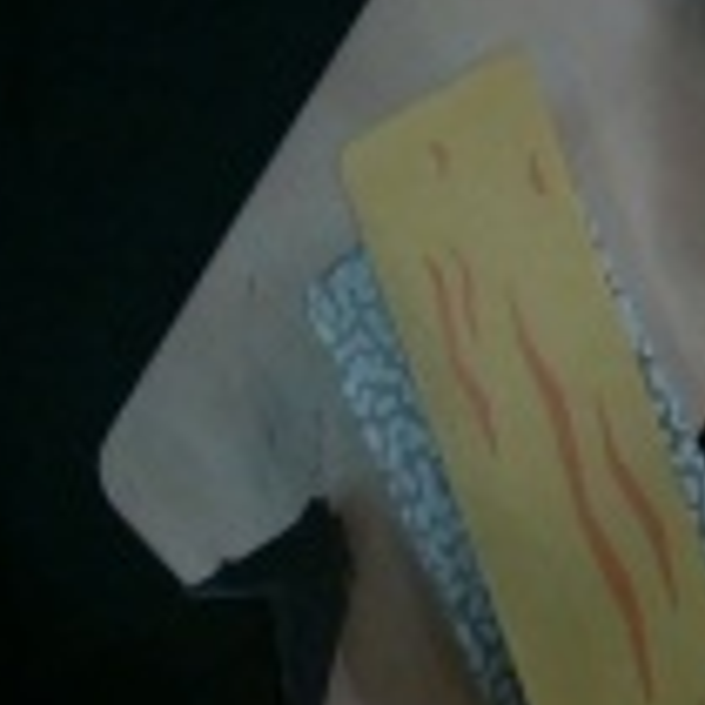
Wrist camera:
How far back from the lens is the surface at [117, 466]?
Answer:
170mm.
Which is farther out, the surface at [372, 204] or the surface at [312, 245]?
Answer:
The surface at [312, 245].
So is the surface at [453, 278] further from the camera than 200mm, would you say? Reply YES or NO.
Answer:
NO.
What is the direct line distance between the surface at [574, 312] and the surface at [453, 278]?
Answer:
15mm.
How far does the surface at [574, 312] lie from the point of view of this shot?
Answer:
125mm.
Estimate the camera's range to the surface at [688, 627].
Answer:
122mm.
Could you check if the surface at [594, 426] is closer to the camera than 70mm? Reply YES or NO.
Answer:
NO.
How far is the surface at [688, 627] to the surface at [594, 426]?
Answer:
21mm.
